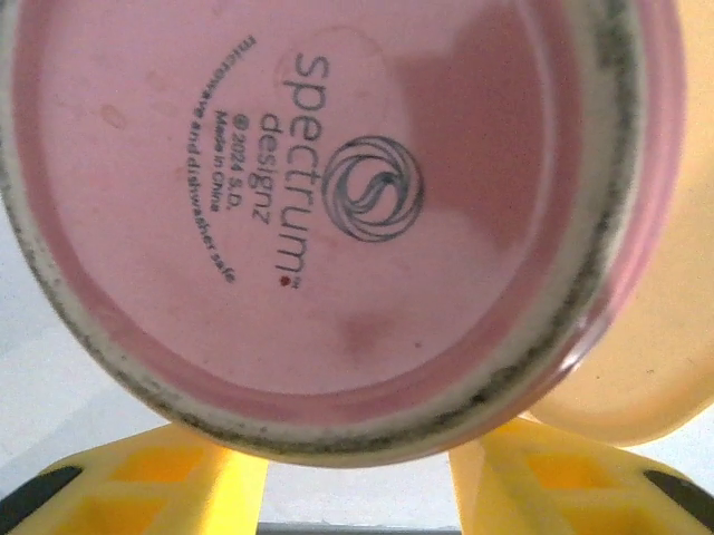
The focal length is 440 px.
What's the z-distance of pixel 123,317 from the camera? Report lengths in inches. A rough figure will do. 2 inches
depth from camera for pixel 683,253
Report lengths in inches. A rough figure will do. 6 inches
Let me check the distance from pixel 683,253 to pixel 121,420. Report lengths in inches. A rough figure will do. 11 inches
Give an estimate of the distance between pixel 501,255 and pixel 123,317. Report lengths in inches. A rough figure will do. 2 inches
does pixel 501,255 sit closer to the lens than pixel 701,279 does yes
